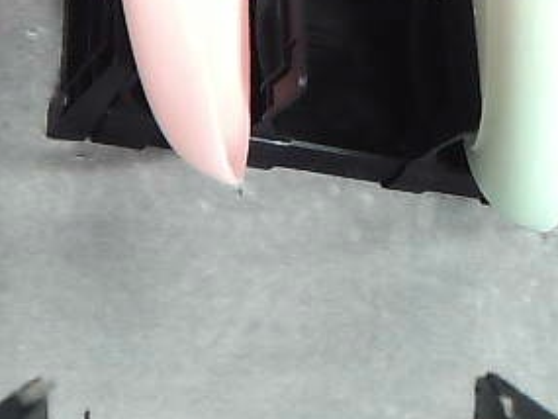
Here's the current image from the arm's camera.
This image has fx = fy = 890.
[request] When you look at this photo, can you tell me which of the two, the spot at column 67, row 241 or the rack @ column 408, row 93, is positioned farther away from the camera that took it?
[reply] The rack @ column 408, row 93 sits farther back.
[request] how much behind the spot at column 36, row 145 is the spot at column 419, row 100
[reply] It's 7.6 cm deeper.
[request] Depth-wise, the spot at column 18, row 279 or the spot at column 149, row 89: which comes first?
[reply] That would be the spot at column 149, row 89.
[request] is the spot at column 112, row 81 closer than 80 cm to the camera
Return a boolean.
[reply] true
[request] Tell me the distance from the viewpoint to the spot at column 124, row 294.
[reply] I'd say 36.7 cm.
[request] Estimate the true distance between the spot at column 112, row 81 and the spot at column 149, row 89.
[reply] 4.8 cm or so.
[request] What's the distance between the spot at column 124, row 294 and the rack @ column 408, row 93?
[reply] Just about 18.0 cm.
